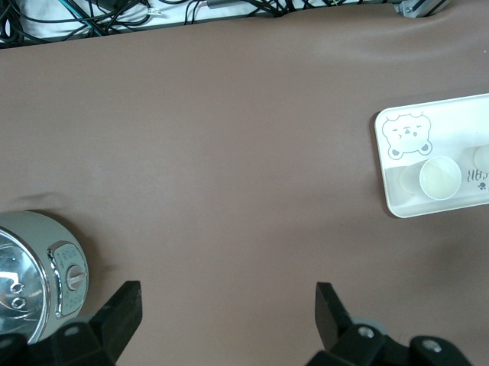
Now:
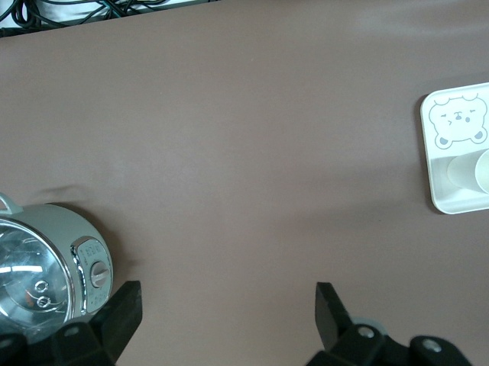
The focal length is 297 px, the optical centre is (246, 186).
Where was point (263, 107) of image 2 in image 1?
[234, 120]
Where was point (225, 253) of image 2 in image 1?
[198, 257]
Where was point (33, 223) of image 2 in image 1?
[11, 227]
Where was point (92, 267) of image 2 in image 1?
[68, 270]
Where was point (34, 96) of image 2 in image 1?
[13, 107]
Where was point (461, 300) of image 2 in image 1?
[415, 297]
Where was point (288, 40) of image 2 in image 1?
[257, 61]
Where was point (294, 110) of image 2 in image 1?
[263, 123]
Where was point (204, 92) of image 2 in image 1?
[179, 106]
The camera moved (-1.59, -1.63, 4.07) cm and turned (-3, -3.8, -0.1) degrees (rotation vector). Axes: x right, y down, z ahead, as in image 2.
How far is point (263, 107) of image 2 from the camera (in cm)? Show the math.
Match in image 1: (234, 120)
Lens distortion: small
With the camera's turn undone = (234, 120) rotated by (3, 3.8, 0.1) degrees = (254, 104)
Parallax in x = 254 − 263 = -9 px, too small to triangulate
Depth ≈ 53.7 cm
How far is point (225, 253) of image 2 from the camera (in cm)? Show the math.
Match in image 1: (198, 257)
Lens distortion: small
With the camera's turn undone = (198, 257) rotated by (3, 3.8, 0.1) degrees = (218, 240)
Parallax in y = 240 − 253 = -13 px
Pixels from centre = 240 − 186 = 54 px
Depth = (focal length × move down − pixels from centre × move ahead) ÷ parallax = (297 × (-1.63) − 54 × 4.07) ÷ (-13) = (-484.11 − 219.78) ÷ (-13) = -703.89 ÷ (-13) = 54.1 cm
